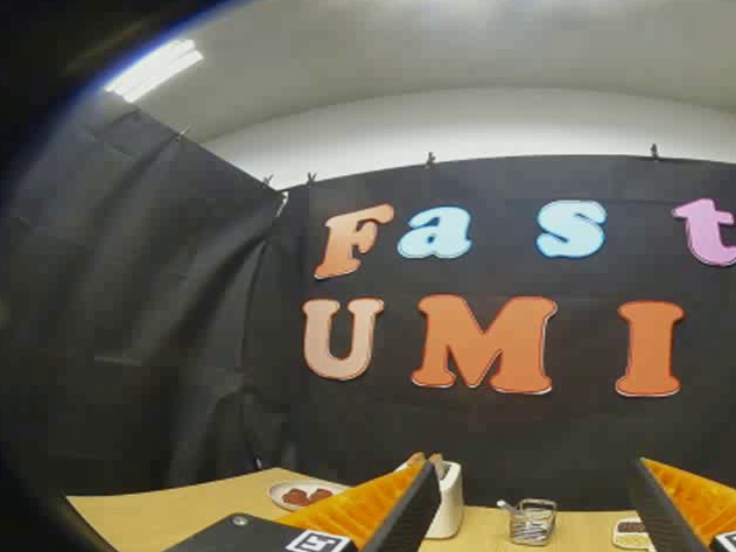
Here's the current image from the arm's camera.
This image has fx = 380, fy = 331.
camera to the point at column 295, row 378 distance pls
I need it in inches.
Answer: ~46.3 inches
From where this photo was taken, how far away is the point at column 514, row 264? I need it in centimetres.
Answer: ~92.5 centimetres
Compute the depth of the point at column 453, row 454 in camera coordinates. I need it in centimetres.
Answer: ~84.5 centimetres
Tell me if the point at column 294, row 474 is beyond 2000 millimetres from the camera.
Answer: no
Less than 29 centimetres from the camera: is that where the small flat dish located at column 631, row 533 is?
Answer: no
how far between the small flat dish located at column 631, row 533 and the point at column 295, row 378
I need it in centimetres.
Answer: ~104.4 centimetres
